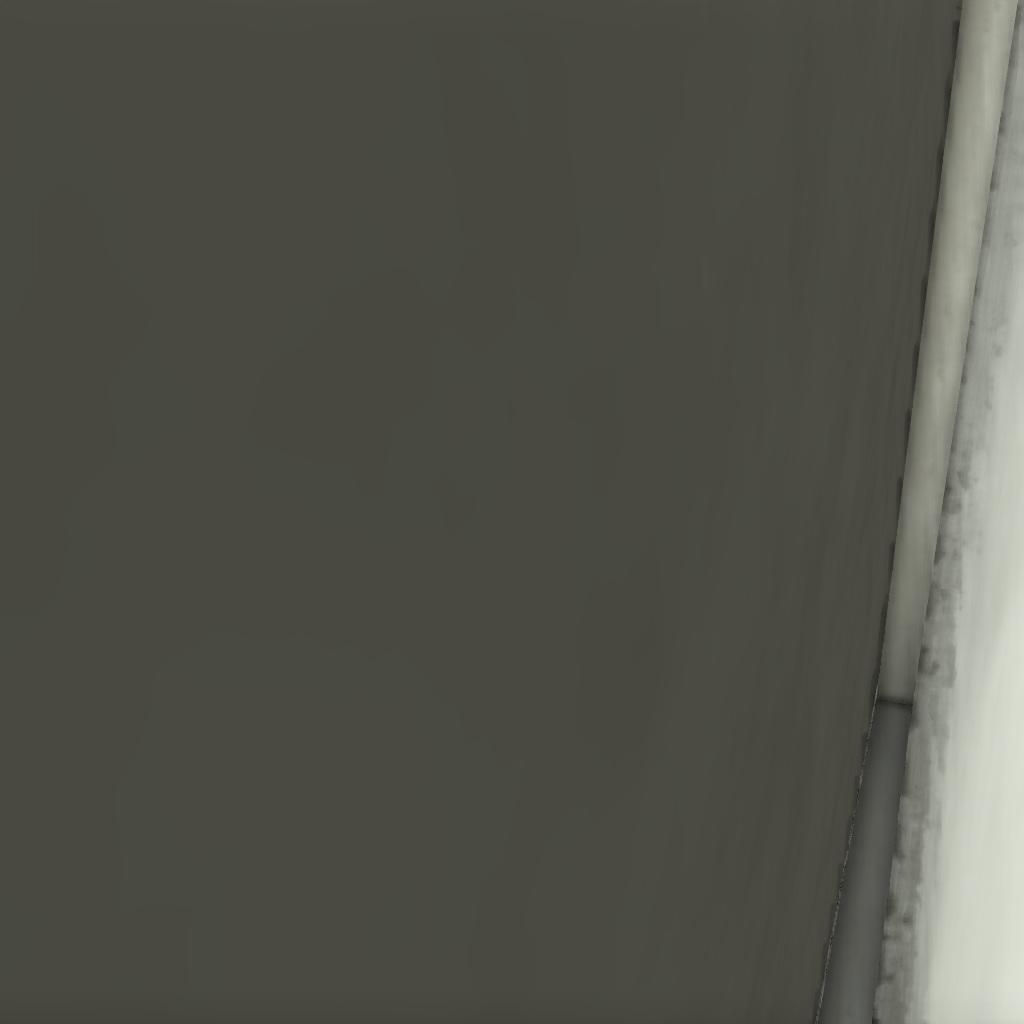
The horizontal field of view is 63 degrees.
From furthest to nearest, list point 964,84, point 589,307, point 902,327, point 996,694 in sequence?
point 964,84, point 902,327, point 996,694, point 589,307

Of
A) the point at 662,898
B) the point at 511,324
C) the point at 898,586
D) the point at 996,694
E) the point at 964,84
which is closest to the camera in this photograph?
the point at 511,324

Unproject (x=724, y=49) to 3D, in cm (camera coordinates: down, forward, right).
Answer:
(-13.9, 25.3, 6.4)

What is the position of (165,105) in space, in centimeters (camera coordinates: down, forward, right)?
(-4.0, 8.4, -3.4)

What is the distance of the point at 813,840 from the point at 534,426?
3.217ft

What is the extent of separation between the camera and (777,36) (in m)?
0.31

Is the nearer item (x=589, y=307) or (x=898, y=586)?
(x=589, y=307)

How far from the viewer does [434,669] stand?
0.477 feet

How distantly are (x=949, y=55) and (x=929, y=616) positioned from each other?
1075 millimetres

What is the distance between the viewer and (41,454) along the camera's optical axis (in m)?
0.08

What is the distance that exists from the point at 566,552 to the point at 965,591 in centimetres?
46.2

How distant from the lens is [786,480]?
465 millimetres

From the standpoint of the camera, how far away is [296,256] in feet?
0.34

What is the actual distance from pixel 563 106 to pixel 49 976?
6.19 inches

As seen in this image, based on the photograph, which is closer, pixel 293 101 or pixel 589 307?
pixel 293 101

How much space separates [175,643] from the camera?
3.68 inches

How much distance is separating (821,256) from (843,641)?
65.7 cm

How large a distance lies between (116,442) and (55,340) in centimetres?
1.1

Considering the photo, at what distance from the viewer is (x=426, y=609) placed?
14.0cm

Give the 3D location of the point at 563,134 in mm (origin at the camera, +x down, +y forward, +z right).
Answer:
(-73, 164, 10)

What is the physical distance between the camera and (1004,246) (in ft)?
2.31

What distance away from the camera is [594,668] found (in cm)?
22.0

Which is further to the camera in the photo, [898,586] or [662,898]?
[898,586]
